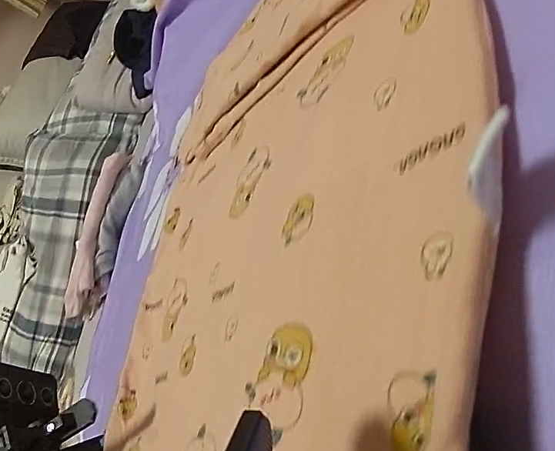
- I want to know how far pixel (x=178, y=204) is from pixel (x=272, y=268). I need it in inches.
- 9.2 in
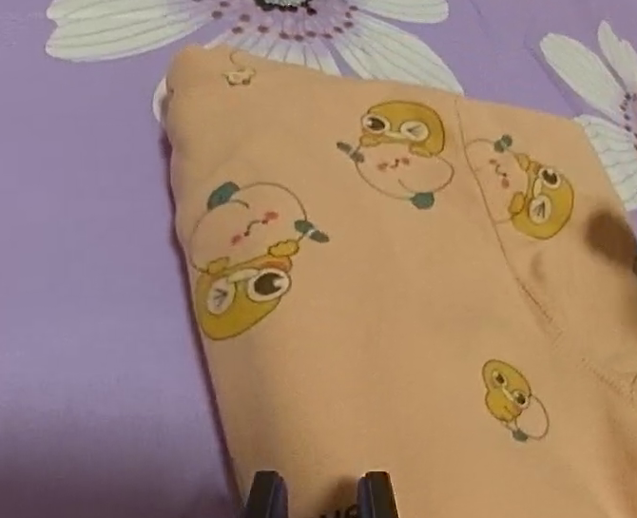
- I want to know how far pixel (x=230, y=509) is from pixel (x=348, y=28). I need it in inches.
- 10.2 in
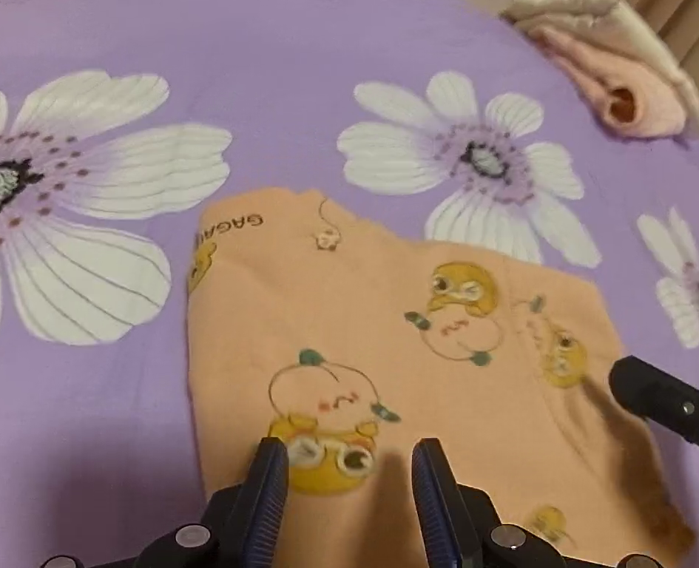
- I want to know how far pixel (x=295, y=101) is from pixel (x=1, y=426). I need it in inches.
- 10.5 in
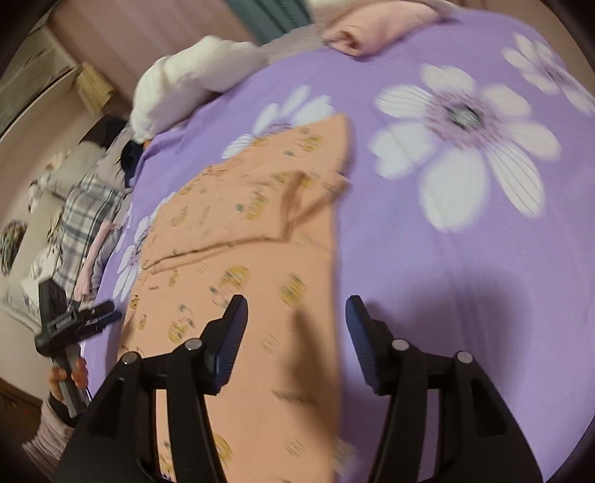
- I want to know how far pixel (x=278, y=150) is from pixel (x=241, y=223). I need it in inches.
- 4.7 in
